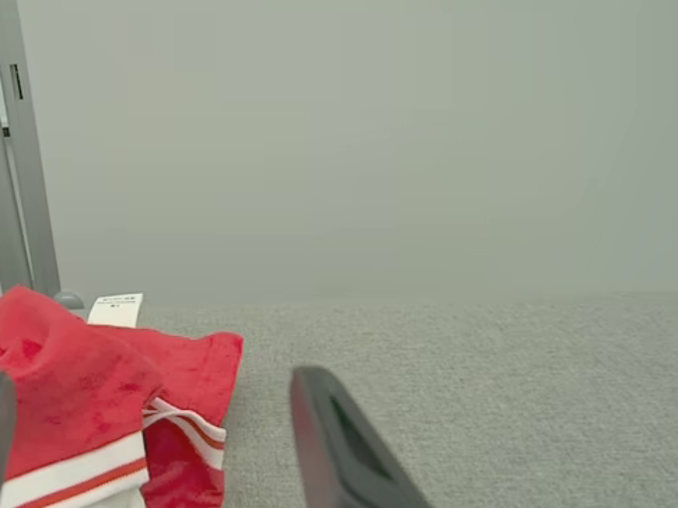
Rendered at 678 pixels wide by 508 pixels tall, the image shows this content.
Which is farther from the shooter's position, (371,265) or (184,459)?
(371,265)

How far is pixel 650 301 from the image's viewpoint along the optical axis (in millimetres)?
515

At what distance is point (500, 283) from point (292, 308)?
0.45 meters

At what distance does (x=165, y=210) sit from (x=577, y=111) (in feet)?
1.42

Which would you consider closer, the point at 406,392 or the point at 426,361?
the point at 406,392

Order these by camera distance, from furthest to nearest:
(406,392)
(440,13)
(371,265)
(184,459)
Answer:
(371,265) → (440,13) → (406,392) → (184,459)

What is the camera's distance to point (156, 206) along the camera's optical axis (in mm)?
767

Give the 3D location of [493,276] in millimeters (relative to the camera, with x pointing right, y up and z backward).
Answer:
(169, -29, -873)

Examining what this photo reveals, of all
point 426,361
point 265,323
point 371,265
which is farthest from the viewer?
point 371,265

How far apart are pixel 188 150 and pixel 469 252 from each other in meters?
0.34

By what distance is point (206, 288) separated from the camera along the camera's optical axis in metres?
0.81

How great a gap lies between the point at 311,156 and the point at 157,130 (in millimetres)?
167

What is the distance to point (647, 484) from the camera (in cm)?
32.1

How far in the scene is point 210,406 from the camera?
0.30 m

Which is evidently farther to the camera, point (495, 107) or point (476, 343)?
point (495, 107)

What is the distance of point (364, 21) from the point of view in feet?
2.44

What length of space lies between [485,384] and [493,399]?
1.7 centimetres

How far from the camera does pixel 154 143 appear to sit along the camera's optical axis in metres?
0.74

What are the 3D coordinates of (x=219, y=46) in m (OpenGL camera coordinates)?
(-0.120, 0.210, -0.721)

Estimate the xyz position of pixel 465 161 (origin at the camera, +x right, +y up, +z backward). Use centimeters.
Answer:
(12.7, 9.5, -81.6)

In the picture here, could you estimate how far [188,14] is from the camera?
2.309 feet

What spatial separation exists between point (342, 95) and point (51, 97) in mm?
304

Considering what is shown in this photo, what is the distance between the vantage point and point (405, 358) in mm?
407
